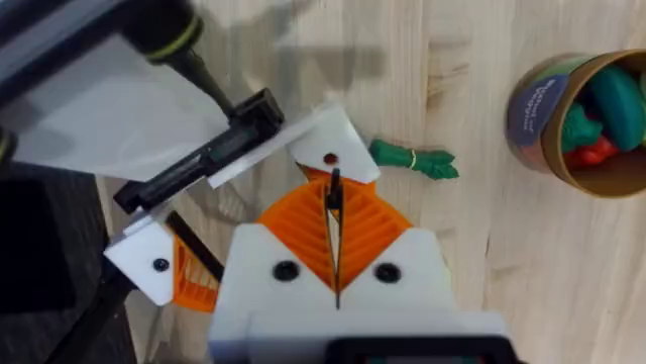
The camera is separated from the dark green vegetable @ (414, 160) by 39.7 cm.
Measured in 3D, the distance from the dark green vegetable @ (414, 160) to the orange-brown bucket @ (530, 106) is 12.6 cm.
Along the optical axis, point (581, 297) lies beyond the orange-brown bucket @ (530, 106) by 13.9 cm.
